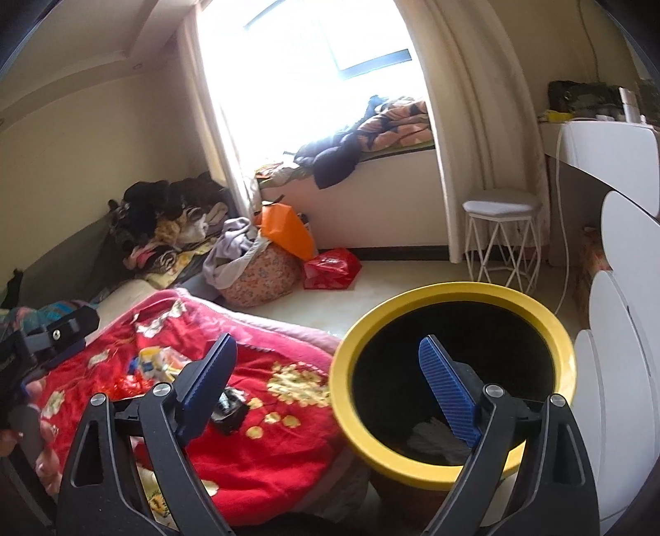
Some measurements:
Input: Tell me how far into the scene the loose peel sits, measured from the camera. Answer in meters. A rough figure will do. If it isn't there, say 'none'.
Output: none
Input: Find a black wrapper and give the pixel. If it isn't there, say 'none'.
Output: (231, 407)
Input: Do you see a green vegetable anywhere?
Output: no
